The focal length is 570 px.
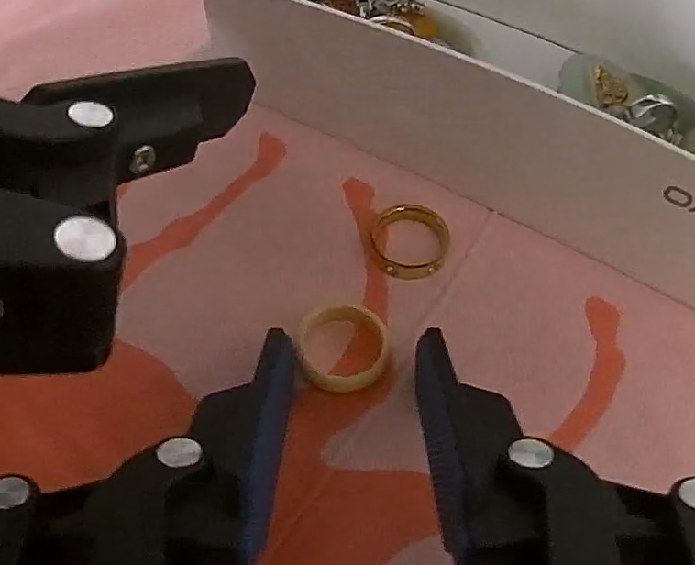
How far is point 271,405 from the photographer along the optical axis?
0.10 meters

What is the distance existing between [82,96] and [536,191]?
0.11m

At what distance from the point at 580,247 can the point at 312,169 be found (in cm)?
8.1

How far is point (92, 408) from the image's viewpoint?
0.413ft

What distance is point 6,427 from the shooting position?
12.1 cm

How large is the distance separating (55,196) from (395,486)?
8.9cm

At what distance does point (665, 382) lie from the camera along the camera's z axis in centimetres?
12.6

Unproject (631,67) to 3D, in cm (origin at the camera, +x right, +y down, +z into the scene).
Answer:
(10.9, -7.9, 18.3)

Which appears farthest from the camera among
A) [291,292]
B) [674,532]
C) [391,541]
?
[291,292]

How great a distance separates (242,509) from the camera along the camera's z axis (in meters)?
0.07

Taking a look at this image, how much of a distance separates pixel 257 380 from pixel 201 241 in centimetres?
6.1

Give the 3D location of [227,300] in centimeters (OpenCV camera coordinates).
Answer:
(-3.1, 0.5, 14.2)

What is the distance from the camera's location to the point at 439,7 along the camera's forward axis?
209 millimetres

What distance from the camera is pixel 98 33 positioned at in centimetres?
20.7

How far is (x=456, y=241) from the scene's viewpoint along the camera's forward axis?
150mm

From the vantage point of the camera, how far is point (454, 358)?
0.437 ft

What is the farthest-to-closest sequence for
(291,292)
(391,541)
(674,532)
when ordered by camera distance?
(291,292) → (391,541) → (674,532)

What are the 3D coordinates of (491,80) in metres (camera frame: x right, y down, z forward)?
(0.034, -0.046, 0.121)

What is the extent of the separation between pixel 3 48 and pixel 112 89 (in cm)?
18.6

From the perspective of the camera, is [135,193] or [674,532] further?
[135,193]

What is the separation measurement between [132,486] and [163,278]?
0.08 meters

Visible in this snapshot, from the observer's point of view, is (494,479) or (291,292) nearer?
(494,479)

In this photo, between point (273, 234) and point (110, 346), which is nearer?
point (110, 346)
